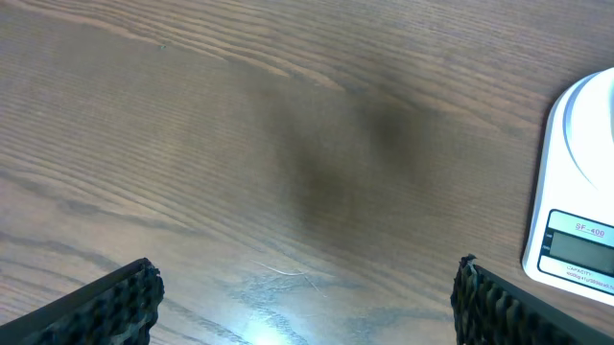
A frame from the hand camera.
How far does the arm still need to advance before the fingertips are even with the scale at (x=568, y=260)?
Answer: around 129 millimetres
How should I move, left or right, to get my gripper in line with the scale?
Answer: right
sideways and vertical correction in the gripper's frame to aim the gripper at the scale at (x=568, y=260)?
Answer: 217 millimetres to the right; 107 millimetres down
